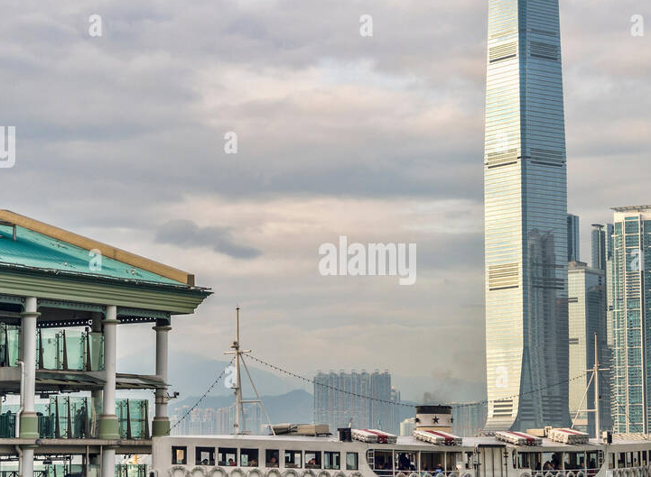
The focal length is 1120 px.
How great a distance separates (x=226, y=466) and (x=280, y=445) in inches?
111

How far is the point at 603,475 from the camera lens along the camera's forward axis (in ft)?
206

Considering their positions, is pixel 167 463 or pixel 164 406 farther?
pixel 164 406

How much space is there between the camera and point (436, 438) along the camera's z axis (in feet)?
191

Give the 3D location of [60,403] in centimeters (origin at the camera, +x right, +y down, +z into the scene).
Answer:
(-1514, 945, 6430)

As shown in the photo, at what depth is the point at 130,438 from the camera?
65404 mm

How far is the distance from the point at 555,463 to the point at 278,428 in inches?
616

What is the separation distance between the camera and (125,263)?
68.5 meters

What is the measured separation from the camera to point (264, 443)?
5497 centimetres

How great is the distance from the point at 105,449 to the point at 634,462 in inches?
1237

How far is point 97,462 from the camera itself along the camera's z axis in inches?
2555

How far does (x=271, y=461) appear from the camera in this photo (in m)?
55.0

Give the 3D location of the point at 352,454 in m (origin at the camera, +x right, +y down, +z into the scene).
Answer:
(1.35, 10.82, 55.61)

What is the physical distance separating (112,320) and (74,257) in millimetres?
4853

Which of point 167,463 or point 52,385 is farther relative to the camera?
point 52,385

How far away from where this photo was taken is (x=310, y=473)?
54.4 meters

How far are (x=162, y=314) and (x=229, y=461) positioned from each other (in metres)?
14.5

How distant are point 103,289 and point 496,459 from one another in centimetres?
2376

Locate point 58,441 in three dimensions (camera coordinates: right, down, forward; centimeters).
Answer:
(-1448, 1102, 6092)

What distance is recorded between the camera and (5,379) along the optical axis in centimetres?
6113
